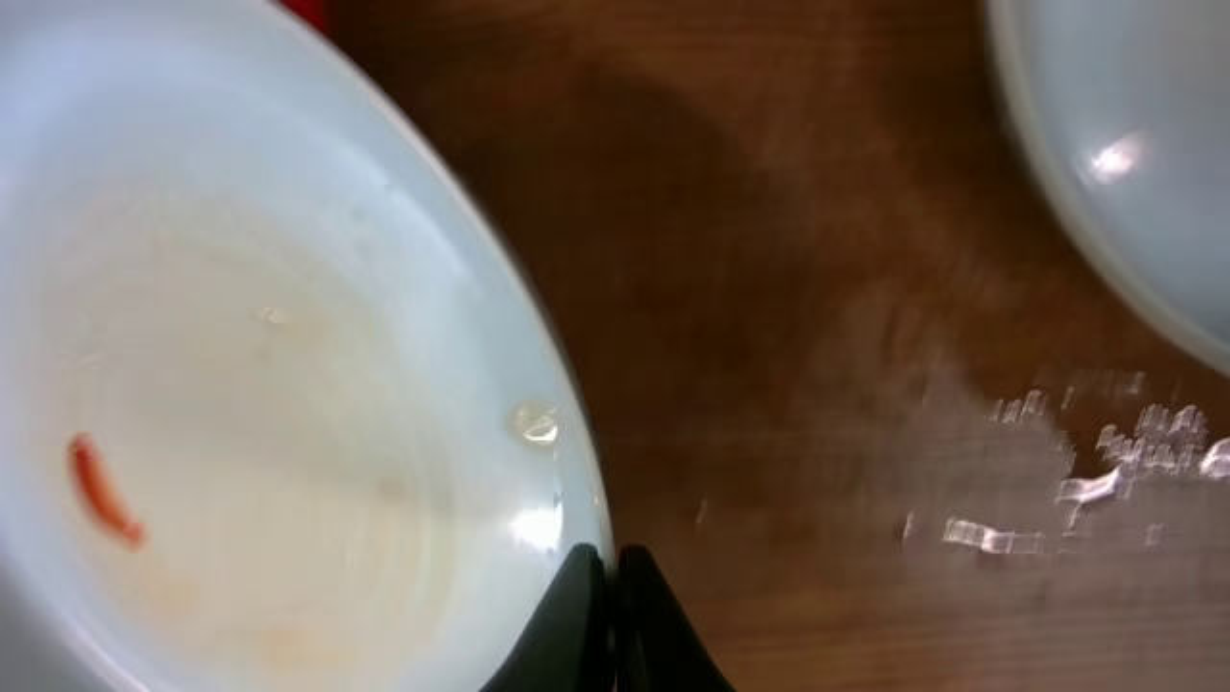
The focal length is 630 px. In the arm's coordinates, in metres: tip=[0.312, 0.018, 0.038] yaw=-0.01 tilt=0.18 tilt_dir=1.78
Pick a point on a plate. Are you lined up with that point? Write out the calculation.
Plate: at (275, 325)
Spot straight below the gripper: (618, 444)
Error right in the picture ≈ -0.069 m
Error up in the picture ≈ 0.029 m
Picture right, in the arm's axes = (cos(yaw), sin(yaw)) = (cos(-0.01), sin(-0.01)) = (1.000, -0.010)
Picture up, in the arm's axes = (-sin(yaw), cos(yaw)) = (0.010, 1.000)
Move = error right × picture right + error up × picture up = -0.069 × (1.000, -0.010) + 0.029 × (0.010, 1.000) = (-0.069, 0.030) m
Target = tip + move = (0.312, 0.018) + (-0.069, 0.030) = (0.243, 0.048) m
Length of the move = √((-0.069)² + 0.030²) = 0.075 m
Lined up (within 0.02 m)? 0.075 ≥ 0.02, so no
